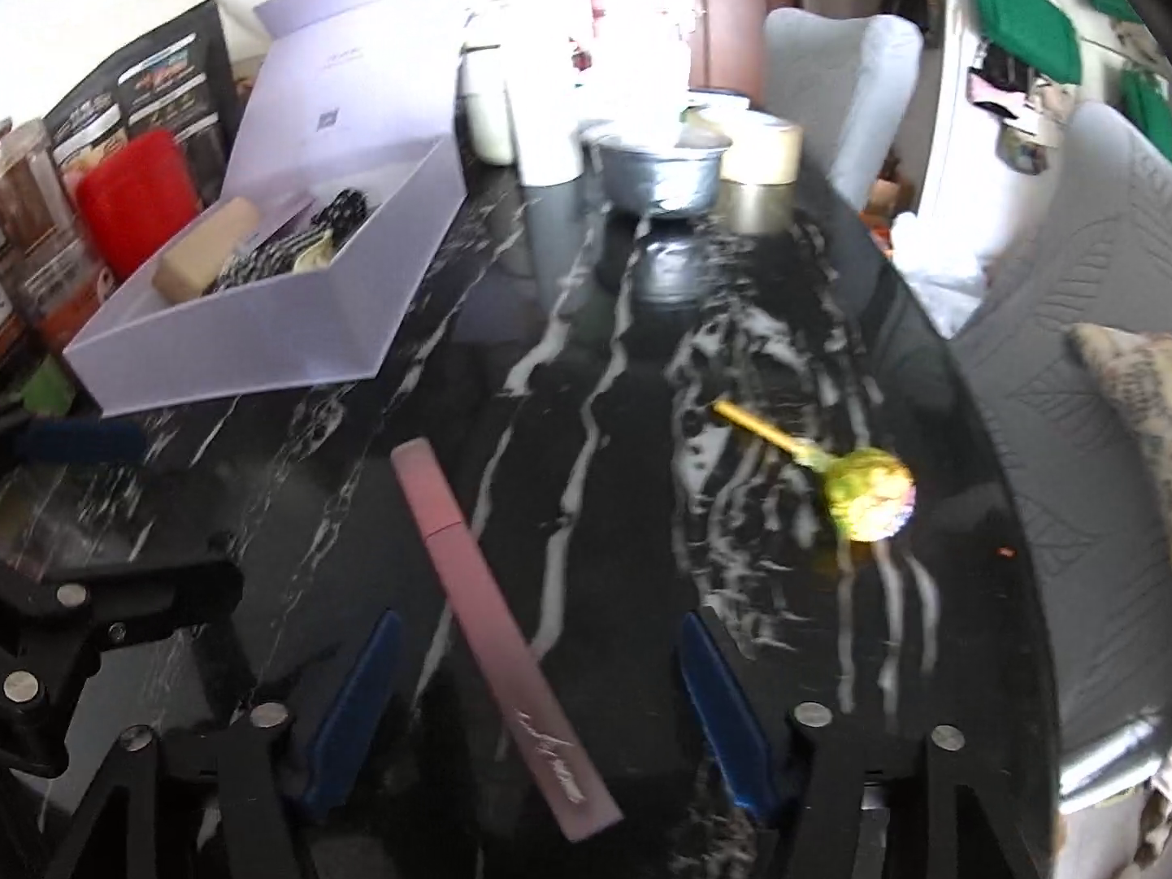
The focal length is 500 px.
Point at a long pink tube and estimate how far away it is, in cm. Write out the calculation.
Position in the image: (500, 644)
Endpoints: (470, 654), (519, 628)
Size in the image = √((519 − 470)² + (654 − 628)²) = 55 px
True size ≈ 1.5 cm
Depth = focal length × true size ÷ size in the image = 500 × 1.5 ÷ 55 = 13.6 cm
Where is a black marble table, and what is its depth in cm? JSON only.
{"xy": [618, 428], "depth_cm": 17.7}
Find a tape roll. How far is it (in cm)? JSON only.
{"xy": [764, 148], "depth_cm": 30.3}
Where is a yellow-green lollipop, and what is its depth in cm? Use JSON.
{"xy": [861, 489], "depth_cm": 12.3}
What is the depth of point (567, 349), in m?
0.208
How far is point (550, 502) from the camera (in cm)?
16.1
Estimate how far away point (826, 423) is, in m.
0.168
